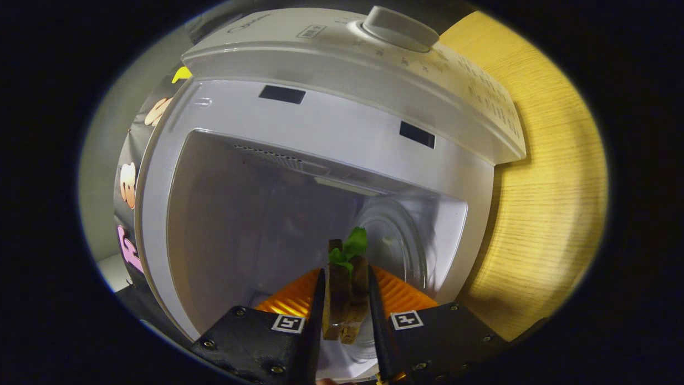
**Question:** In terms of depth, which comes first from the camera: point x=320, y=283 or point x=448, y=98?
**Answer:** point x=448, y=98

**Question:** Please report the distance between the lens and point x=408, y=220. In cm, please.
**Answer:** 15.2

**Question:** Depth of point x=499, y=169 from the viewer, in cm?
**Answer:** 10.8

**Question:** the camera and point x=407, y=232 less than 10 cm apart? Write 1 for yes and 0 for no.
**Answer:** 0

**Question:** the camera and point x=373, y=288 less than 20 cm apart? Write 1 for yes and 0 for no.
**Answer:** 1

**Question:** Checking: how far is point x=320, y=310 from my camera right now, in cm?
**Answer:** 7.5

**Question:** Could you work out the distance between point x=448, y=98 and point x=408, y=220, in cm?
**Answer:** 11.9

